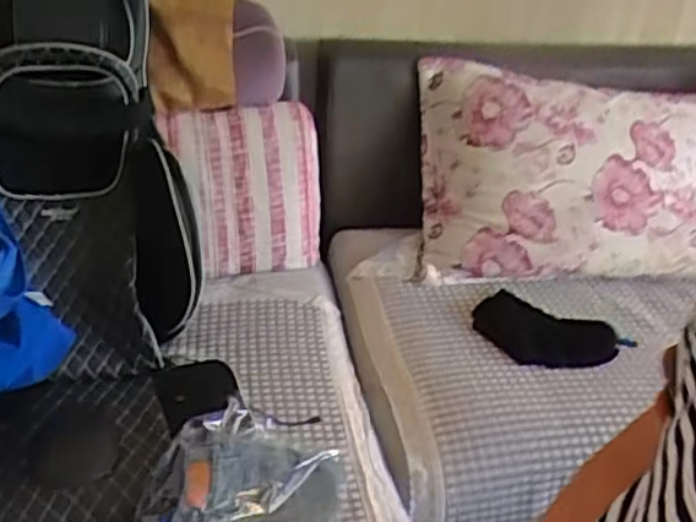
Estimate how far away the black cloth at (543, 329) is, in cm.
163.2
